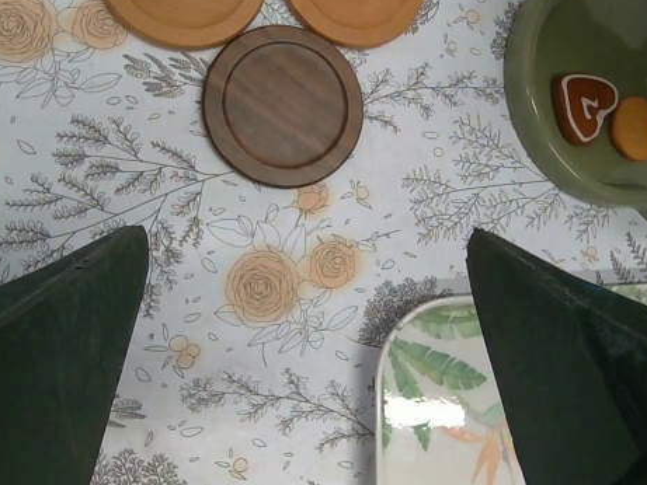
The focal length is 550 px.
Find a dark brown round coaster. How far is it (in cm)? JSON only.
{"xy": [282, 97], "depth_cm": 30.0}
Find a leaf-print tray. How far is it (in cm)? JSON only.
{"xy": [444, 438], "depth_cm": 31.4}
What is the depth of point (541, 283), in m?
0.104
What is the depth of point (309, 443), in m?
0.296
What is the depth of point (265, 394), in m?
0.291
